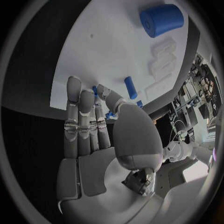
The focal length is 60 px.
[INFO] pixel <97, 79> range from camera (centimetres): 11.8
[INFO] d(pixel <61, 88>, pixel <104, 55>) (centimetres): 10.5
[INFO] pixel <89, 61> to pixel <159, 112> straight line (centimetres): 156.6
[INFO] farther of pixel <61, 88> and pixel <77, 53>: pixel <61, 88>
[INFO] range offset pixel <159, 112> behind pixel <104, 55> (centimetres): 106.3
